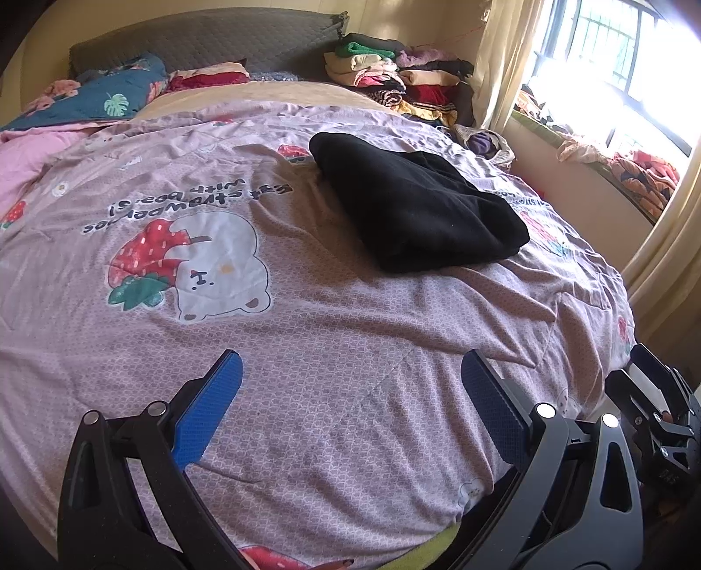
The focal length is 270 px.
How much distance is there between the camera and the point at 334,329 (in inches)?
7.06

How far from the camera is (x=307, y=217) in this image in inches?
10.45

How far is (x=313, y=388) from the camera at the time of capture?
14.9 cm

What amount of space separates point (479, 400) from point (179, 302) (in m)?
0.196

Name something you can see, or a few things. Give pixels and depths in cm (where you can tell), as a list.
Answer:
- pink strawberry-print bedspread (307, 351): 16.5 cm
- folded black garment (416, 211): 21.5 cm
- pink quilt (44, 145)

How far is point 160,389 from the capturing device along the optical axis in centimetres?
11.9

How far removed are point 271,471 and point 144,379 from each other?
0.092m

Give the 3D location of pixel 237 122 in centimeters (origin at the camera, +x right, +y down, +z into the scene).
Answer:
(-24.8, -34.6, 48.6)

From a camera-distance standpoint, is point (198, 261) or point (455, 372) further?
point (198, 261)

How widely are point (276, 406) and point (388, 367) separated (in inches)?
3.00

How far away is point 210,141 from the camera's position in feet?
1.296

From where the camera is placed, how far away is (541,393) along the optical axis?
0.608ft

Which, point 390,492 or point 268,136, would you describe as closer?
point 390,492

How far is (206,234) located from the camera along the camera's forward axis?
22.8 centimetres

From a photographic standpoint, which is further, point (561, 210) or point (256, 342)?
point (561, 210)

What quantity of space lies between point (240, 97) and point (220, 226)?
0.940 meters

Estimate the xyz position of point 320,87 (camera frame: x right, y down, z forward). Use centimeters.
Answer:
(-16.3, -105.8, 121.5)

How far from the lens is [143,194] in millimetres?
251
